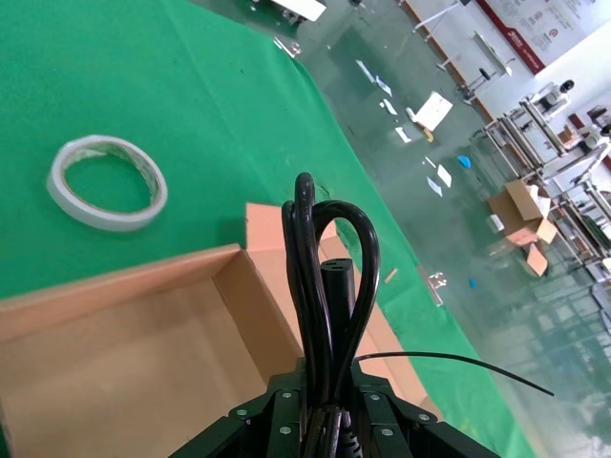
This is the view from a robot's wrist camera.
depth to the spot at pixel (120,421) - 238 millimeters
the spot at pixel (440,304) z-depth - 622 millimeters
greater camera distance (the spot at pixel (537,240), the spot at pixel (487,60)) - the spot at pixel (487,60)
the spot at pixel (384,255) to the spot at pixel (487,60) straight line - 6400 millimeters
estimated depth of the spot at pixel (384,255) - 580 millimeters
